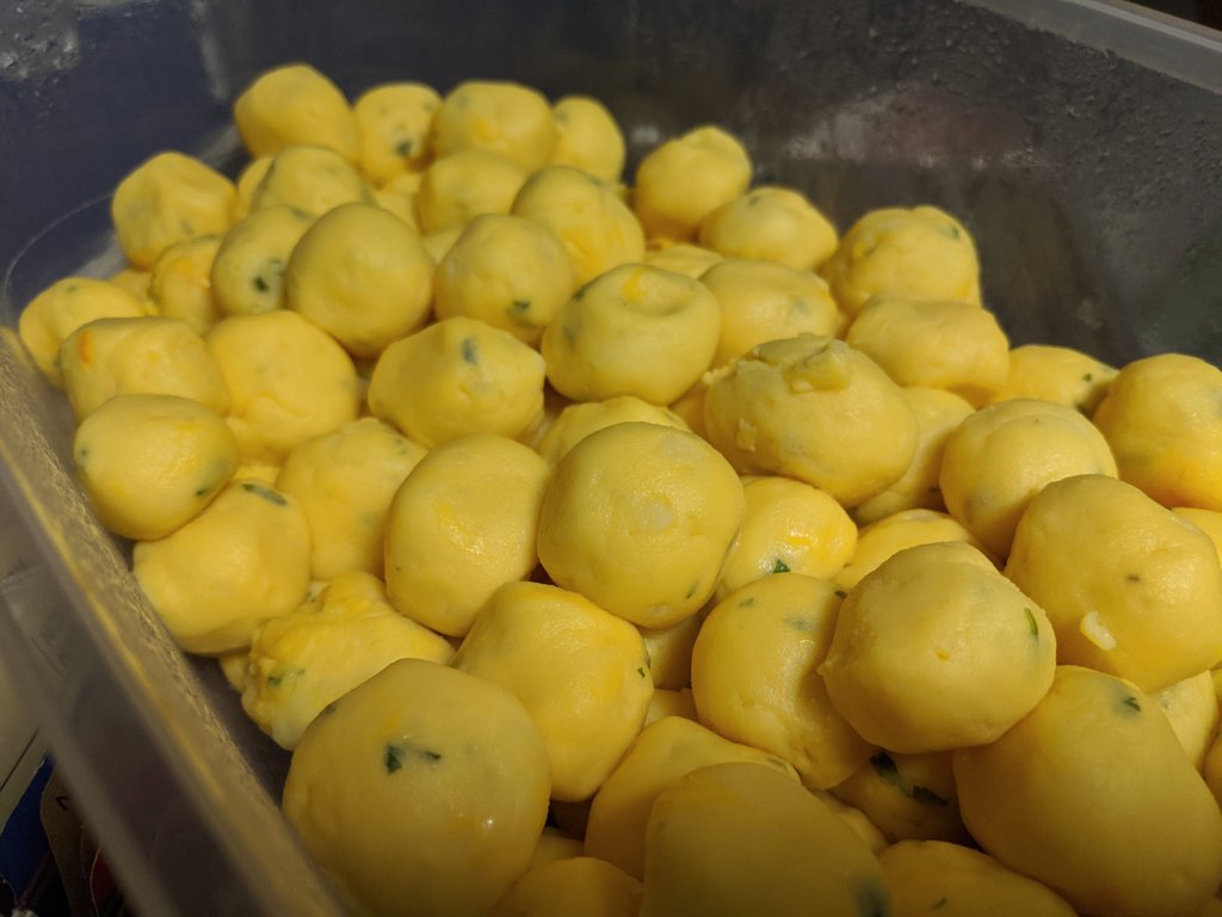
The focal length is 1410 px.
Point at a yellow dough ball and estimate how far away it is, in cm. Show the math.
Pixel: (938, 651)
Opposite edges: (821, 672), (1051, 631)
Span in pixels = sqrt((1051 - 821)^2 + (672 - 631)^2) = 234 px
Real span ≈ 3.9 cm
Depth = focal length * real span / span in pixels = 1410 * 3.9 / 234 = 23.5 cm
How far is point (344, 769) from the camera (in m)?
0.223
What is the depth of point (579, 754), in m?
0.250
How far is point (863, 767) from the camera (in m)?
0.256
